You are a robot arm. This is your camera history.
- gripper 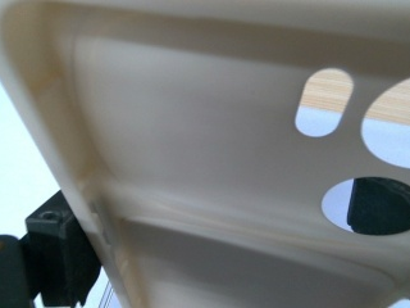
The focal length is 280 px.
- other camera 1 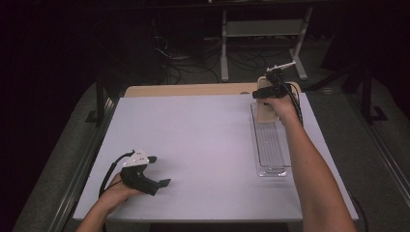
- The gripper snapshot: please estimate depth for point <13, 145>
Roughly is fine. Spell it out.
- Twenty-five centimetres.
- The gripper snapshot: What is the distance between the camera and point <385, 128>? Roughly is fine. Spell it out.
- Twenty-two centimetres.
